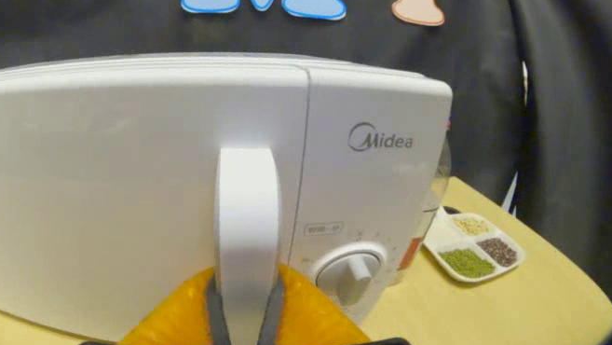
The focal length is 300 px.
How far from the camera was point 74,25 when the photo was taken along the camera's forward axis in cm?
38.6

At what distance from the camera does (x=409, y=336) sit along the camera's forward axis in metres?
0.268

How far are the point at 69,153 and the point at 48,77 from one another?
0.039m

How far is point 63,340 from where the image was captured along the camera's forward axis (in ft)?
0.549

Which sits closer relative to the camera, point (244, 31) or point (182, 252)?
point (182, 252)

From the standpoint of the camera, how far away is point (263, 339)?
0.086 m

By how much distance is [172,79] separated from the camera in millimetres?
95

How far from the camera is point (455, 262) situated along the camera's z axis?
373mm

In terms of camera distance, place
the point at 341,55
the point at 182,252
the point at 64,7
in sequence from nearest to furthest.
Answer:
the point at 182,252
the point at 64,7
the point at 341,55

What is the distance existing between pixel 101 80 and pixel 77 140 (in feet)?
0.102

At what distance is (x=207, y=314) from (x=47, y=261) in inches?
4.49

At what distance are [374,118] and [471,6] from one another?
3.110 ft

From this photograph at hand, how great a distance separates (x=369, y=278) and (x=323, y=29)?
24.35 inches

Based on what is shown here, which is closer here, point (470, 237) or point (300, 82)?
point (300, 82)

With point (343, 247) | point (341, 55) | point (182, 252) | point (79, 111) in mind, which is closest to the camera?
point (79, 111)

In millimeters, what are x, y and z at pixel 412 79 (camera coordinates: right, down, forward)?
(50, -45, 122)

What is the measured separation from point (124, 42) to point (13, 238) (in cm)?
52.7

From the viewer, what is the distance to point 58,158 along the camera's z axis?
95mm

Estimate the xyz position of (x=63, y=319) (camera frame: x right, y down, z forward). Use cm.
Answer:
(-17.8, 14.2, 14.8)

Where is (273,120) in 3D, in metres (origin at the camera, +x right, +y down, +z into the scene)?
(-0.012, -0.022, 0.111)

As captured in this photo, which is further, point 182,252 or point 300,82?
point 182,252

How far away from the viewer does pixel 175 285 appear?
5.62 inches

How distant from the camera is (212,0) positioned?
49.4 cm
